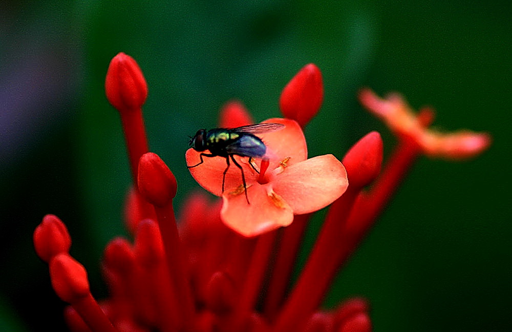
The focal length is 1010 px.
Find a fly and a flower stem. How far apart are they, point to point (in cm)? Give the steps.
Fly: pixel (233, 145), depth ≈ 8.7 cm
Flower stem: pixel (284, 264), depth ≈ 10.7 cm
Offset in the image plane ≈ 1.3 cm
Depth offset = 10.7 - 8.7 = 2.0 cm
Distance = √(offset in the image plane² + depth offset²) = √(1.3² + 2.0²) = 2.4 cm
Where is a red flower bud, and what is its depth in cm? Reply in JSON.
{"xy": [303, 95], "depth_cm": 9.8}
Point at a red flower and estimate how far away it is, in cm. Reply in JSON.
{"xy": [273, 184], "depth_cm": 8.7}
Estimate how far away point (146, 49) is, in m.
0.122
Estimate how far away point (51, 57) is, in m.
0.130
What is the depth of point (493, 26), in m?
0.126
